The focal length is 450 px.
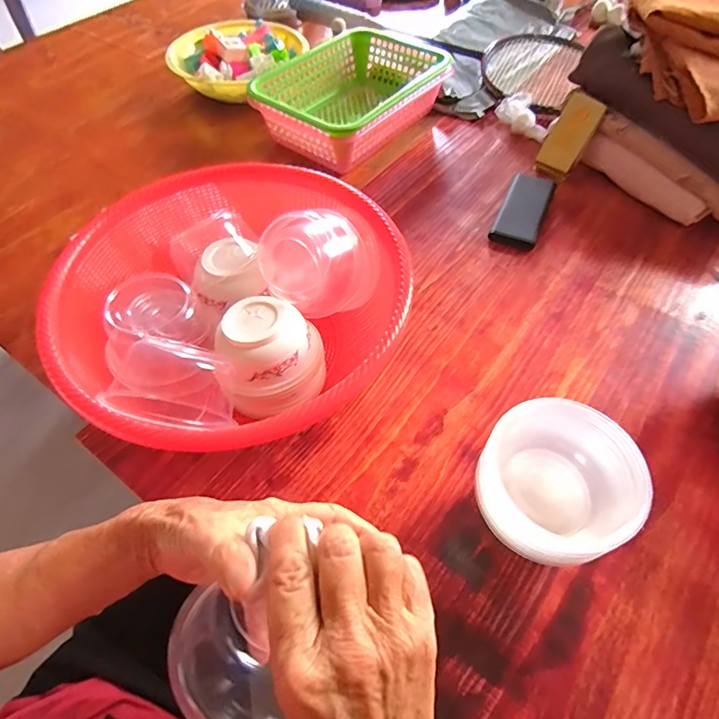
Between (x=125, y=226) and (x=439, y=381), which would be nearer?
(x=439, y=381)

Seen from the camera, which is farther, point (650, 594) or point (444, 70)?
point (444, 70)

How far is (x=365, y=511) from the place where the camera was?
17.04 inches

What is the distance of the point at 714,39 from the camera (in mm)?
550

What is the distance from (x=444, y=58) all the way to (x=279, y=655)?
0.825m

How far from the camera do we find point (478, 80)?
0.862 m

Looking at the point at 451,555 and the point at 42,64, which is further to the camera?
the point at 42,64

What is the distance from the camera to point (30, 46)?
1004 millimetres

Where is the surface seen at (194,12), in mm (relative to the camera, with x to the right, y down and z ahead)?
(-422, -885, 1153)

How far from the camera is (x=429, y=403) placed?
492 millimetres

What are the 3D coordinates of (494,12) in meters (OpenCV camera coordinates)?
(0.292, -0.750, 0.978)

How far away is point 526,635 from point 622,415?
0.245 metres

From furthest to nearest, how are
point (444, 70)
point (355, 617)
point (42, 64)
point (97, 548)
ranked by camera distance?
point (42, 64) → point (444, 70) → point (97, 548) → point (355, 617)

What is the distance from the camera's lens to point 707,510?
42.8cm

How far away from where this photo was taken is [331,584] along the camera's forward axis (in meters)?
0.204

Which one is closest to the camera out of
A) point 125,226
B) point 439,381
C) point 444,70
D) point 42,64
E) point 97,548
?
point 97,548

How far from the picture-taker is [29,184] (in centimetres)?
71.5

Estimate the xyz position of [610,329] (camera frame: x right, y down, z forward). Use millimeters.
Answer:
(301, -36, 542)

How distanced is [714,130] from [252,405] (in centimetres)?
66.1

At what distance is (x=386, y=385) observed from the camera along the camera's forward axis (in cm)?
50.6

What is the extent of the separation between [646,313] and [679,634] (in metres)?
0.348

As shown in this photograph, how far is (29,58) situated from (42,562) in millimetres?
1161

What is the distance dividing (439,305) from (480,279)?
0.234ft
